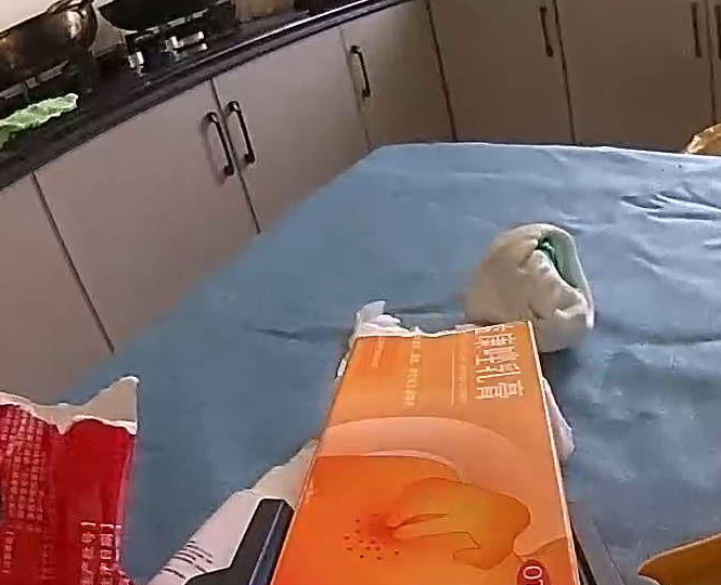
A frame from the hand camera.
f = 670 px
In terms of distance to the camera, which is greater: the surface at column 706, row 239 or the surface at column 683, row 394?
A: the surface at column 683, row 394
B: the surface at column 706, row 239
=> B
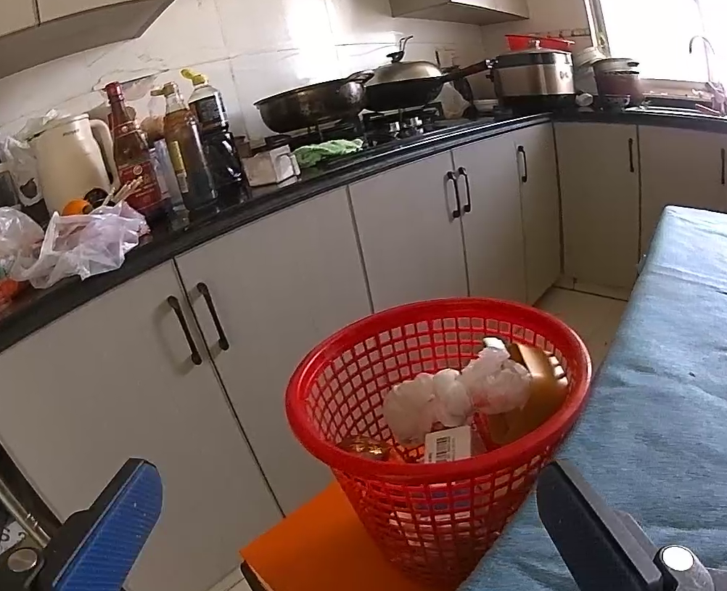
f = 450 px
In terms of distance to the camera, which is greater: the surface at column 99, row 365 or the surface at column 667, row 109?
A: the surface at column 99, row 365
B: the surface at column 667, row 109
=> B
